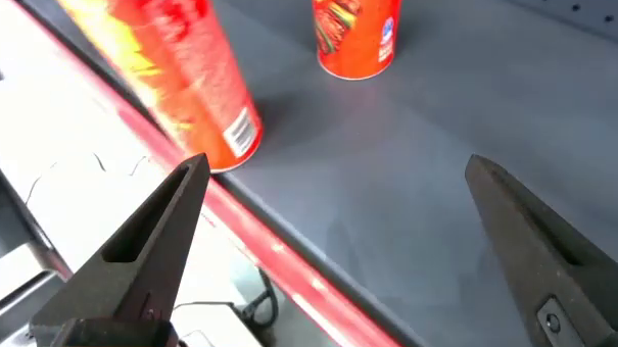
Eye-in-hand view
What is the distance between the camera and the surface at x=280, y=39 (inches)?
12.6
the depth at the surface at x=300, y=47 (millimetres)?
311
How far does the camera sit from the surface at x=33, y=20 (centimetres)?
37.8
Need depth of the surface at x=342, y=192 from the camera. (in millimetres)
233
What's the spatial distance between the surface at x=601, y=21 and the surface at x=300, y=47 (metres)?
0.247
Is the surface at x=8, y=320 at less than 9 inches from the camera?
No.
